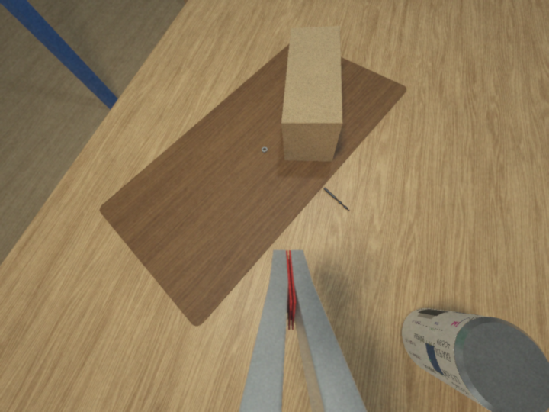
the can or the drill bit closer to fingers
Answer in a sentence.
Given the can and the drill bit, the closer one to the gripper is the can.
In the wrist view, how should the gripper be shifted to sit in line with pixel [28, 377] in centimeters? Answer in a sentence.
Lining the jaws up with pixel [28, 377] requires a translation of 36.1 centimeters left and 26.3 centimeters down.
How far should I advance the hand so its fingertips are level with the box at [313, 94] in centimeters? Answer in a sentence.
Projected onto the approach axis, the distance from the fingertips to the box comes to 25.4 centimeters.
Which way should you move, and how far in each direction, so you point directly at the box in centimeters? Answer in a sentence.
In the wrist camera view, aligning the jaws with the box takes a move of 4.9 centimeters right and 9.3 centimeters up.
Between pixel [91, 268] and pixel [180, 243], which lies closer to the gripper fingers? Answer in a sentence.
Out of pixel [91, 268] and pixel [180, 243], the TCP is closer to pixel [180, 243].
